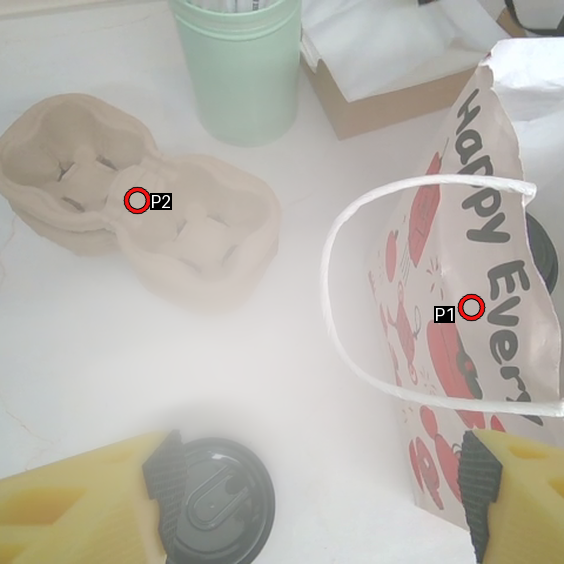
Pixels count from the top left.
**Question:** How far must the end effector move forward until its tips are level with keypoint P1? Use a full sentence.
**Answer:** In the gripper's forward direction, the gap from the tips to keypoint P1 measures 98mm.

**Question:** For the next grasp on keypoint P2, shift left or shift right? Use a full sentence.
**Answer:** In the photo, keypoint P2 is found to the left of the gripper.

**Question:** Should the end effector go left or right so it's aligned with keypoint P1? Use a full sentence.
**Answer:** The side of the gripper that keypoint P1 is on is the right.

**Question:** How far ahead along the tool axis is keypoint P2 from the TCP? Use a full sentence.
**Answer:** In the pointing direction, the distance still to close between the jaws and keypoint P2 is 259mm.

